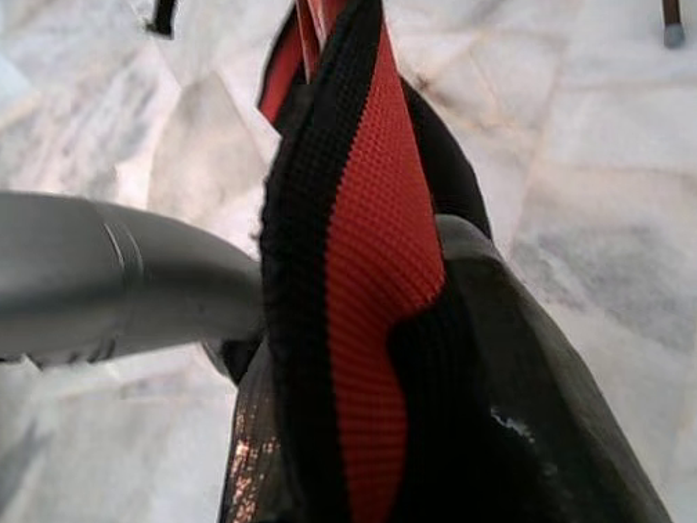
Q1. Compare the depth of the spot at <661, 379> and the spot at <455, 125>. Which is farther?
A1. spot at <455, 125>

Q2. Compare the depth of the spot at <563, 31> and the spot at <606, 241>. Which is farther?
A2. spot at <563, 31>

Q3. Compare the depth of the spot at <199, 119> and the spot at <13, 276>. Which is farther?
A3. spot at <199, 119>

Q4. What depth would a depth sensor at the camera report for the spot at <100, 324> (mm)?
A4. 316

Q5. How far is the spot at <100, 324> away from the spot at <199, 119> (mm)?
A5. 936

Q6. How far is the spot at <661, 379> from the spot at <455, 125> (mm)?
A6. 504

